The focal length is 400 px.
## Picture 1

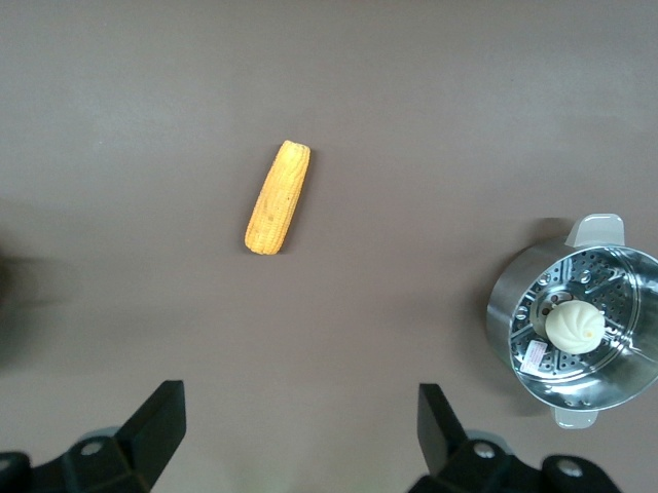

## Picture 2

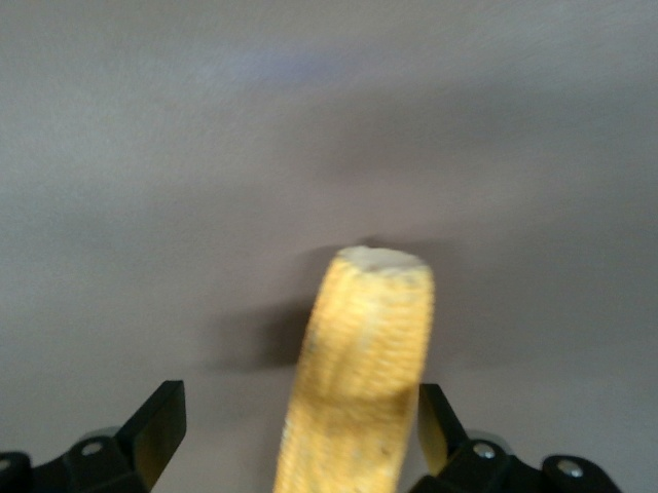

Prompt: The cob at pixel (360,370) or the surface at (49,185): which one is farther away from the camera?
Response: the surface at (49,185)

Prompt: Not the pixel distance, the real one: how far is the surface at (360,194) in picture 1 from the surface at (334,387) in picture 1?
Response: approximately 30.2 centimetres

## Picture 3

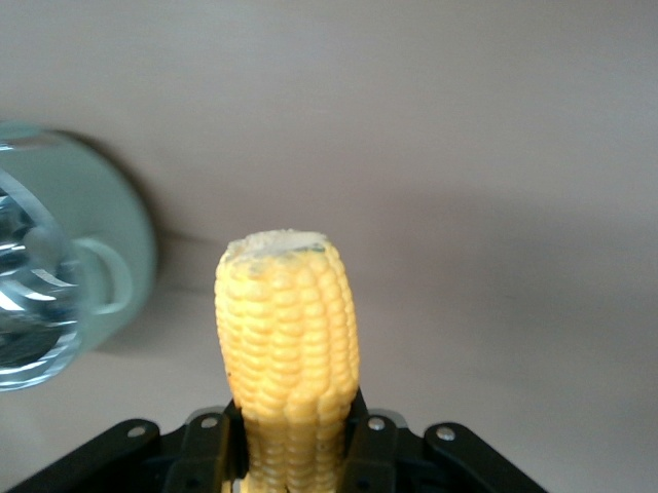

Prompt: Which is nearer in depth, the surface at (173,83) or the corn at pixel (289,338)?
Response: the corn at pixel (289,338)

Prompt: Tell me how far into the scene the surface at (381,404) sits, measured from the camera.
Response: approximately 49.8 centimetres

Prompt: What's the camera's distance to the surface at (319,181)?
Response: approximately 41.5 centimetres

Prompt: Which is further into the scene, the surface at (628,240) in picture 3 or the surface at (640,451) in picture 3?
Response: the surface at (640,451) in picture 3

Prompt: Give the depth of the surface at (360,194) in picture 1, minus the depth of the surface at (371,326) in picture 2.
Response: 42.7 centimetres

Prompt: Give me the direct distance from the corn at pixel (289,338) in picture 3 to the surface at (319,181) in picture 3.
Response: approximately 31.4 centimetres

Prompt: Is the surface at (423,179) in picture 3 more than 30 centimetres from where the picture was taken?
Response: yes

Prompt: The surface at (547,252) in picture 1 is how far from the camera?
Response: approximately 53.6 centimetres

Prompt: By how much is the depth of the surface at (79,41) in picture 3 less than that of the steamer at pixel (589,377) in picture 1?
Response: 21.3 centimetres

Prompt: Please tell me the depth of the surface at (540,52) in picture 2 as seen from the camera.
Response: approximately 14.0 centimetres

